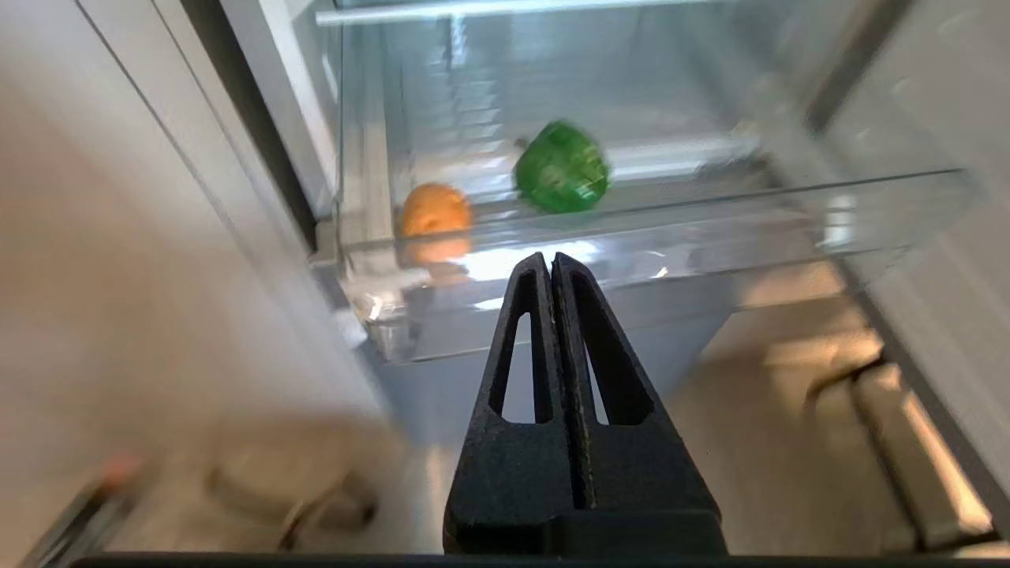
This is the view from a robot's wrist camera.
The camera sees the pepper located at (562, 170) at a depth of 51.2 centimetres.
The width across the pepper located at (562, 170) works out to 9.2 centimetres.
